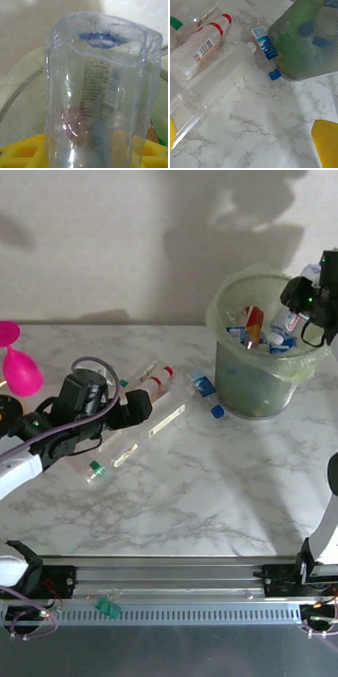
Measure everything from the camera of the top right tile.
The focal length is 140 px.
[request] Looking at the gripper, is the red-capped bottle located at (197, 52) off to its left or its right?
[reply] left
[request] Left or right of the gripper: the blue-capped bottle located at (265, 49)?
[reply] right
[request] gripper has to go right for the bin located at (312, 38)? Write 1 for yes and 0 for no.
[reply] 1
